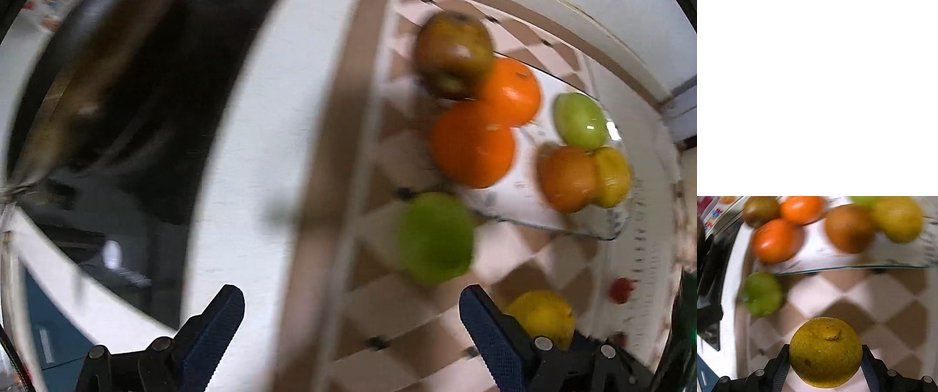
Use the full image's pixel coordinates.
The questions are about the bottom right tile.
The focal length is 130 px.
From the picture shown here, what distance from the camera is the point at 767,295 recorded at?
14.0 centimetres

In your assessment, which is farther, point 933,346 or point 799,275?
point 799,275

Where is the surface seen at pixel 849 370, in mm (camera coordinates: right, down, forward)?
(22, 52, 77)

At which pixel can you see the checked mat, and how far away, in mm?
(879,305), 124 mm

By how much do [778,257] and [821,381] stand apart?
14.1 centimetres

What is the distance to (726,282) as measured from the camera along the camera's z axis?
25.9cm

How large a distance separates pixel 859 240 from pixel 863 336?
97 millimetres

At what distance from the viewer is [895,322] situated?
0.374 feet

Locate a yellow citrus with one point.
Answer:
(826, 352)

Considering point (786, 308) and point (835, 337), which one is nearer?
point (835, 337)

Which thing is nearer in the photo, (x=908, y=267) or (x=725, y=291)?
(x=908, y=267)

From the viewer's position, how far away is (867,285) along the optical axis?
0.133 meters

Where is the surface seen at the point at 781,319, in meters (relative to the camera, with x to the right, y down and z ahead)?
(-0.049, 0.033, 0.169)

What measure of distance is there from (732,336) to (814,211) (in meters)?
0.261

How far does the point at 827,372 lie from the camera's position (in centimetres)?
7.5

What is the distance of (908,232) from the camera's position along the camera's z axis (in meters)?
0.094

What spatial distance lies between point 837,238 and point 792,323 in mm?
112

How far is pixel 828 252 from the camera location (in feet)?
0.503

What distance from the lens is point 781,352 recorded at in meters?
0.093
